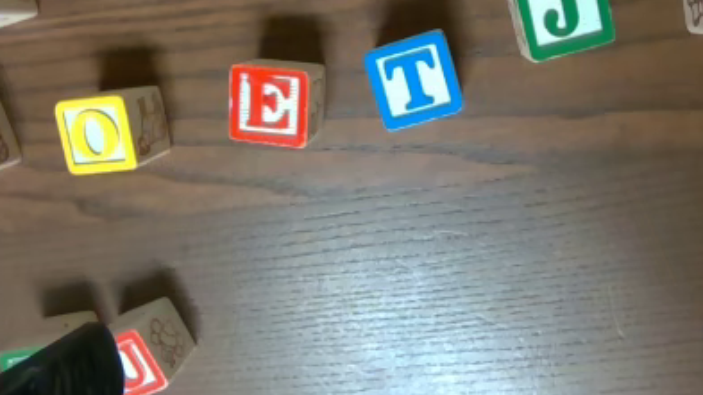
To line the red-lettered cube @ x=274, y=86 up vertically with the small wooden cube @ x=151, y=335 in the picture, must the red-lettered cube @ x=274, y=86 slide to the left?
Yes

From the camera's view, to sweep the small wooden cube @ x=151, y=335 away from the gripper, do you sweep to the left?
Yes

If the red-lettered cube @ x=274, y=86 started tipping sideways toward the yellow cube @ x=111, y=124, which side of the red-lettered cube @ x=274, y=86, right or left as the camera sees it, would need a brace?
Left

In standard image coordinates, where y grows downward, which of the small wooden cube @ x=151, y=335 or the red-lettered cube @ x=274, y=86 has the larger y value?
The small wooden cube

